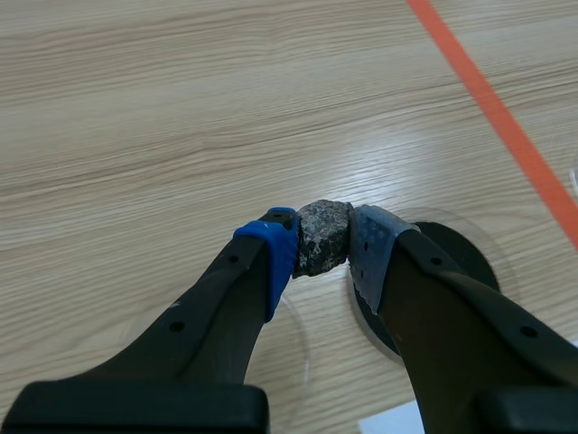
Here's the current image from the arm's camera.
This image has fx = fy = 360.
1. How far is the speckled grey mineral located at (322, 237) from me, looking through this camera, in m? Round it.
0.13
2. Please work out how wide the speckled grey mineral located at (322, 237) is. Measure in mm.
19
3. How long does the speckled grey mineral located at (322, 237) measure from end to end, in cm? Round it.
3
